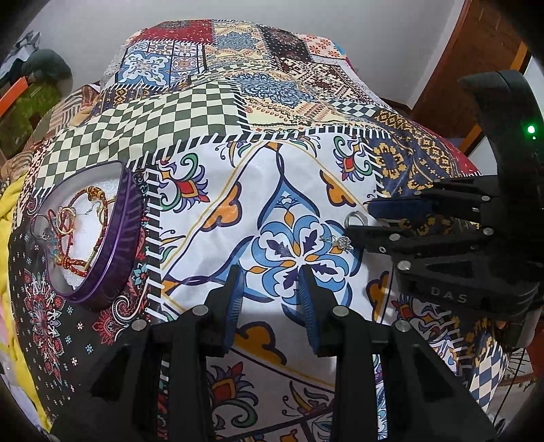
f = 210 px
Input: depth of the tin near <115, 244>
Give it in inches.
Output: It's roughly 3.7 in from the lens.
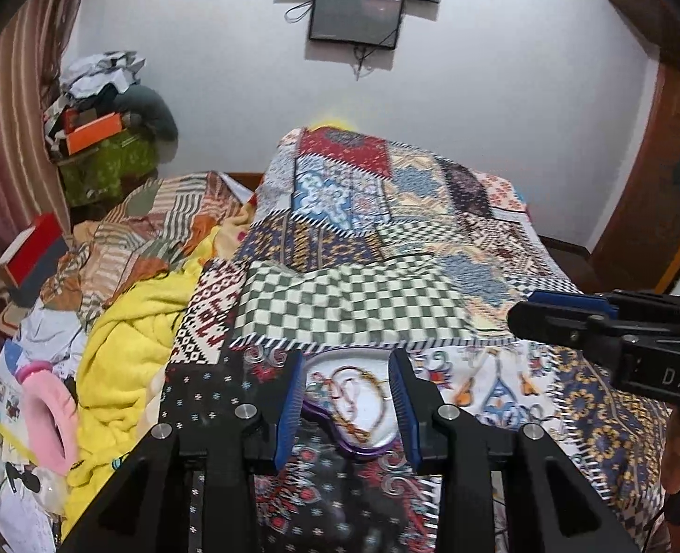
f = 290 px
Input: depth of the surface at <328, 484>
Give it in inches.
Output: It's roughly 7.0 in from the lens.
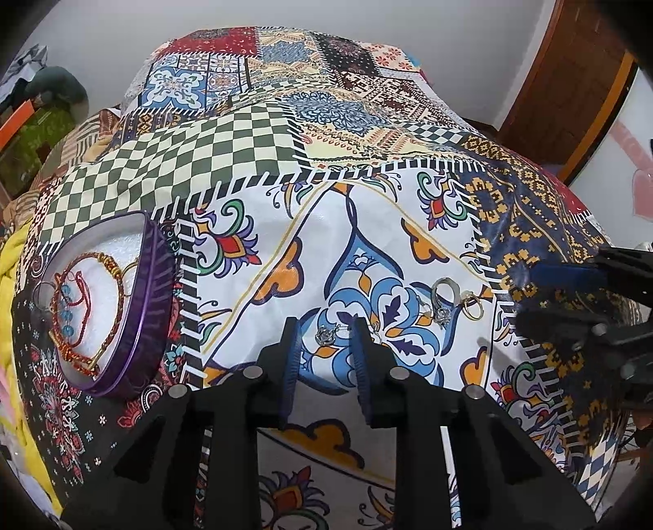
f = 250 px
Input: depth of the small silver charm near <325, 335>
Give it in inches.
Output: It's roughly 4.8 in from the lens.
